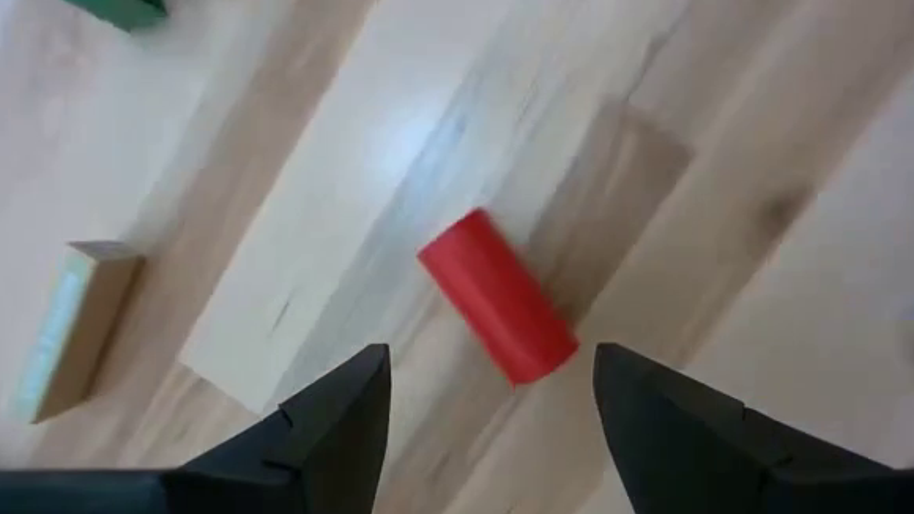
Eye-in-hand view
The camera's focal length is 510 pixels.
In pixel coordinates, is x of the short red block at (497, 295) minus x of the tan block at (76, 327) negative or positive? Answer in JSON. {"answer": "positive"}
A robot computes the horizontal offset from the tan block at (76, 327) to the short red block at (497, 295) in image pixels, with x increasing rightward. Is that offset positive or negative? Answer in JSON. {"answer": "positive"}
